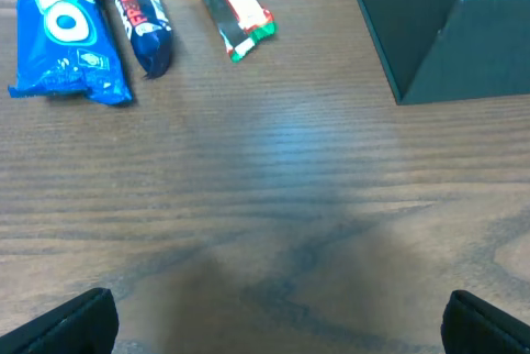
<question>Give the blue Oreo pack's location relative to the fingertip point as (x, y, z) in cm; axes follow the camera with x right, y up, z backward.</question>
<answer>(-11.6, 11.4, -10.3)</answer>
